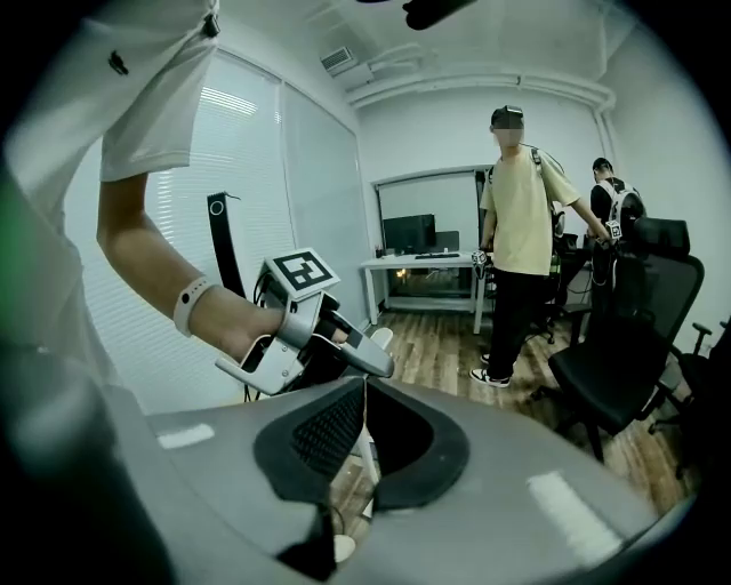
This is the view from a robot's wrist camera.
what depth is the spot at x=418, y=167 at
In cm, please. The spot at x=418, y=167 sits about 186.9 centimeters away.
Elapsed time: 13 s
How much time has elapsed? 13 seconds
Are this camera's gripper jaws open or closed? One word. Closed
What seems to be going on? People testing wearable hand-held grippers
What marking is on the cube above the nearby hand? It has a black and white square marker pattern, like a fiducial tag.
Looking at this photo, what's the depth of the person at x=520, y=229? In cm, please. Roughly 69.8 centimeters.
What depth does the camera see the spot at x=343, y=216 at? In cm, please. Looks like 165.9 centimeters.
